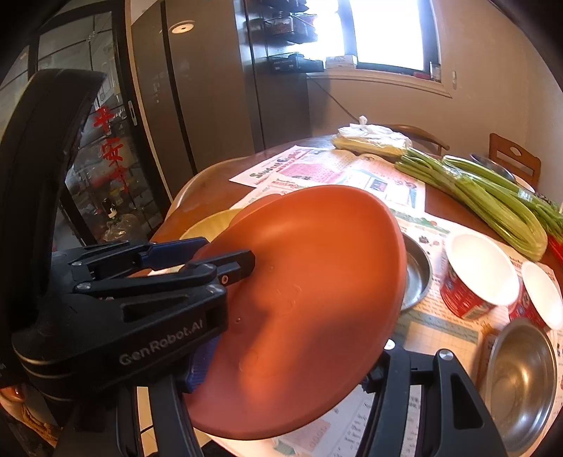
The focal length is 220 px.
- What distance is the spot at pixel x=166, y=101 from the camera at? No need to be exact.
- 91 cm.
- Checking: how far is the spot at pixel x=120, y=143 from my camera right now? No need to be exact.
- 109 cm.
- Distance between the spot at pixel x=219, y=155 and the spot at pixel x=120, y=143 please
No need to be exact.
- 87 cm.
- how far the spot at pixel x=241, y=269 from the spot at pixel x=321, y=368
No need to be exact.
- 8 cm.
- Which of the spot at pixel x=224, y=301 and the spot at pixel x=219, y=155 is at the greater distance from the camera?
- The spot at pixel x=219, y=155.
